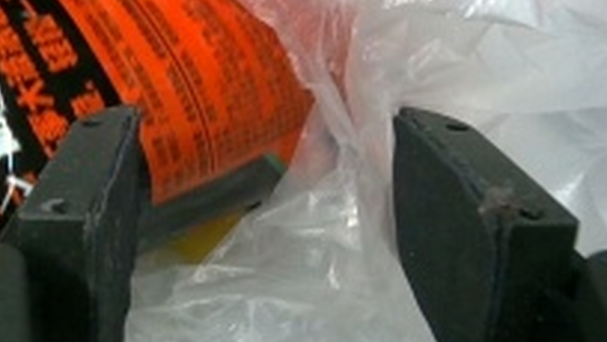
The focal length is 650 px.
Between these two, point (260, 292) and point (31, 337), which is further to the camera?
point (260, 292)

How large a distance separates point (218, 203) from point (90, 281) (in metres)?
0.087

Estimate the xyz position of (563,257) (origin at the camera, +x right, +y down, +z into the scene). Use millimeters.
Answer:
(27, 9, 75)

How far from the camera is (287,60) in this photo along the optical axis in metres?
0.163

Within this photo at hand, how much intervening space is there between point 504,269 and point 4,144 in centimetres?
8.9

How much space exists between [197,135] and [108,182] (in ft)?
0.217

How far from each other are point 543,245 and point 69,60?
0.094 metres

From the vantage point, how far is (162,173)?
0.446 feet

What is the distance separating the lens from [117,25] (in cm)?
13.5

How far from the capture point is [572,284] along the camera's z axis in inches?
2.95

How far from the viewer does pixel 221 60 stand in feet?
0.482

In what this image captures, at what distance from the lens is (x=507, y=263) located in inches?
2.93

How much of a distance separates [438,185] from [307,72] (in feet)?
0.279

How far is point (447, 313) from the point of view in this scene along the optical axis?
88 millimetres

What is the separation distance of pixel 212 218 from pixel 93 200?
0.089 meters

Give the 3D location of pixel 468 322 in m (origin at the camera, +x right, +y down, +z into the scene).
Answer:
(0.019, 0.018, 0.082)

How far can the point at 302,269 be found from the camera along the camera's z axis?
19.5 cm

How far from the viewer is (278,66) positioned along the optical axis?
0.523 feet

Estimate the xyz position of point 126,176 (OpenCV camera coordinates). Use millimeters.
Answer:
(-24, 1, 85)
